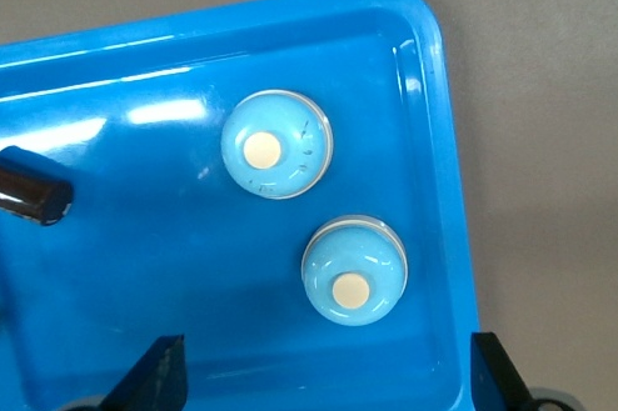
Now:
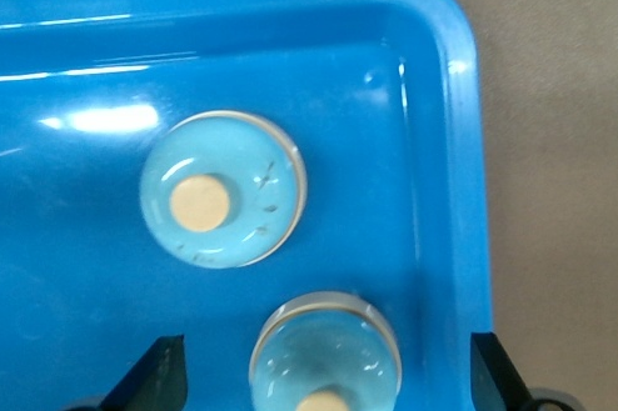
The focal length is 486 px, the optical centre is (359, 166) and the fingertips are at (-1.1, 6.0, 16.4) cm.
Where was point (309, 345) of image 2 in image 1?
[341, 246]
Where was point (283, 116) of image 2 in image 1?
[313, 92]
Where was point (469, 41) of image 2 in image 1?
[436, 30]
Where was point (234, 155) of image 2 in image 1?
[282, 118]
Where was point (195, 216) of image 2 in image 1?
[259, 159]
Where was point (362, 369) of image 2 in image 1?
[378, 263]
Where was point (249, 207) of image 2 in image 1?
[294, 152]
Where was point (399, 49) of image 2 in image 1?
[391, 37]
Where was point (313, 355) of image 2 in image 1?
[343, 253]
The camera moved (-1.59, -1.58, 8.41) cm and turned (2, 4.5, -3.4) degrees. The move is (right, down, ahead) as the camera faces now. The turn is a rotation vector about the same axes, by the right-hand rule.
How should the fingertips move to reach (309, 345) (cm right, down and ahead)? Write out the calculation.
Same point in image 1: (341, 246)
Lens distortion: small
Without the rotation = (341, 246) rotated by (-2, -4.5, 3.4) degrees = (297, 262)
Shift in y = 262 - 345 = -83 px
Pixels from centre = 262 - 166 = 96 px
Depth = (focal length × move down - pixels from centre × move ahead) / shift = (486 × (-1.58) - 96 × 8.41) / (-83) = (-767.88 - 807.36) / (-83) = -1575.24 / (-83) = 19.0 cm
Right of the camera = (x - centre x) × depth / focal length = (309 - 359) × 19.0 / 486 = -2.0 cm
Down from the camera = (y - centre y) × depth / focal length = (345 - 166) × 19.0 / 486 = 7.0 cm
From the fingertips = (right, down, depth) - fingertips = (-2.0, 7.0, 19.0) - (-1.1, 6.0, 16.4) = (-0.9, 1.0, 2.6) cm
Between the fingers? no
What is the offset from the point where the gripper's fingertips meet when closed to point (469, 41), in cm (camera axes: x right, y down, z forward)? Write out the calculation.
Same point in image 1: (436, 30)
Lens distortion: small
Without the rotation = (436, 30) rotated by (-2, -4.5, 3.4) degrees = (404, 53)
Shift in x = 404 - 469 = -65 px
Pixels from centre = 404 - 359 = 45 px
Depth = (focal length × move right - pixels from centre × move ahead) / shift = (486 × (-1.59) - 45 × 8.41) / (-65) = (-772.74 - 378.45) / (-65) = -1151.19 / (-65) = 17.7 cm
Right of the camera = (x - centre x) × depth / focal length = (469 - 359) × 17.7 / 486 = 4.0 cm
Down from the camera = (y - centre y) × depth / focal length = (41 - 166) × 17.7 / 486 = -4.6 cm
From the fingertips = (right, down, depth) - fingertips = (4.0, -4.6, 17.7) - (-1.1, 6.0, 16.4) = (5.1, -10.6, 1.3) cm
Between the fingers? no
